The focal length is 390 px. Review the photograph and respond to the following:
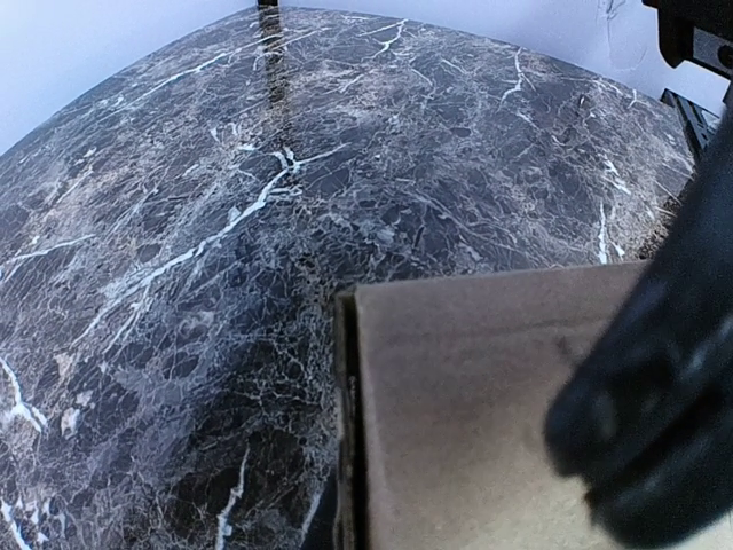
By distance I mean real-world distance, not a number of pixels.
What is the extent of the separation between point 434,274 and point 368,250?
3.9 centimetres

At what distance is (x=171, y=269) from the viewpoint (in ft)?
0.691

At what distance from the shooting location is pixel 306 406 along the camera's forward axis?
0.165 m

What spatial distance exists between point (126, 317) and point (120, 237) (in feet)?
0.220

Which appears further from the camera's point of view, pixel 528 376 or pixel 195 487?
pixel 195 487

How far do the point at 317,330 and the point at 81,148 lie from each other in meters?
0.309

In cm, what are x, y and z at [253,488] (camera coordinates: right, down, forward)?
(-4.2, 8.7, 14.2)

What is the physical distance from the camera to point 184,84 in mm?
368

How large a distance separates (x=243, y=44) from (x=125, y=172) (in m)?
0.279

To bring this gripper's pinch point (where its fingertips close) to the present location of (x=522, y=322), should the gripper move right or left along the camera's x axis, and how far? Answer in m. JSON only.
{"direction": "right", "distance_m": 0.024}

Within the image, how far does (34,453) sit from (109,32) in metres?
0.535

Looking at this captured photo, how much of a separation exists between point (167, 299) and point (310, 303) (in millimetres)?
80

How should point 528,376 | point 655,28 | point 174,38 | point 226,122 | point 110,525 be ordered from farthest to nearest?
point 174,38
point 655,28
point 226,122
point 110,525
point 528,376

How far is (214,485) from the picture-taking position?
0.465 feet

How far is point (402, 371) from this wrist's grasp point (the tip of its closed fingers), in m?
0.055

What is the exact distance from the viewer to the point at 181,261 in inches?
8.43

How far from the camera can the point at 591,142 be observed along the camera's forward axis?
299mm

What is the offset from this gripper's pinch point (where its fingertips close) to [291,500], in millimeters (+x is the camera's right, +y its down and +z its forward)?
(-29, 36, 48)

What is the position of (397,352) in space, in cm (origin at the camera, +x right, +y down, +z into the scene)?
(0.6, 1.1, 5.7)

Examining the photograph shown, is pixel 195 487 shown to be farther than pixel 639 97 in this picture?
No

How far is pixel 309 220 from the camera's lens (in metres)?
0.233

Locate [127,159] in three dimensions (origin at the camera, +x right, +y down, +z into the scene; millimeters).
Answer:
(-193, -99, 282)

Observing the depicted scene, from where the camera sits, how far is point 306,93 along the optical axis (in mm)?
335

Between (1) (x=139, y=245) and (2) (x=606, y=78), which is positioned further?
(2) (x=606, y=78)

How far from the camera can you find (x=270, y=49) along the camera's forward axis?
1.361 ft

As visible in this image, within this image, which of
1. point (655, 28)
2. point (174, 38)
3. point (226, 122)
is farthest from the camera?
point (174, 38)

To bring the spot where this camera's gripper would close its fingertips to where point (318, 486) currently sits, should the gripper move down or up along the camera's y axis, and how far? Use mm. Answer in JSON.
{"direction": "down", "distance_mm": 31}
